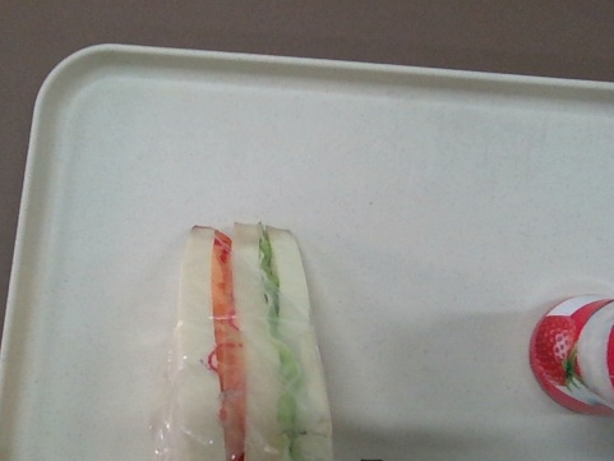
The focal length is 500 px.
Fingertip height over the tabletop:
6.0 centimeters
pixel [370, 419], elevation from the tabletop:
0.0 centimeters
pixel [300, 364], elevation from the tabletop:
6.1 centimeters
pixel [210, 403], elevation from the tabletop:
8.2 centimeters
